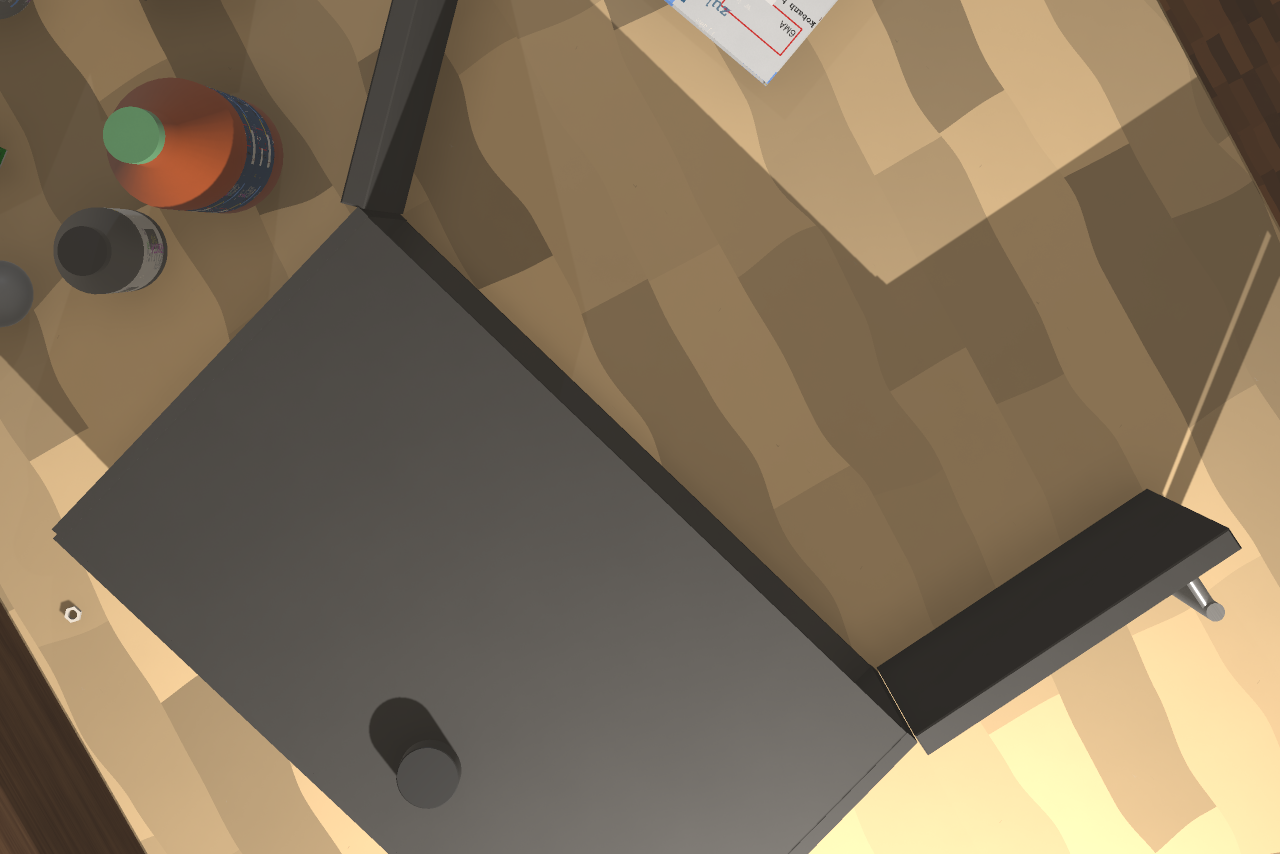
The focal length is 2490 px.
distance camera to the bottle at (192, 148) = 1.4 metres
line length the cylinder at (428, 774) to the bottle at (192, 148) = 0.4 metres
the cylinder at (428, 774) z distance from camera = 1.4 metres
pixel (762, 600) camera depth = 1.4 metres
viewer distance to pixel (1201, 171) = 1.6 metres
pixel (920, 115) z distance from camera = 1.6 metres
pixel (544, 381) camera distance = 1.6 metres
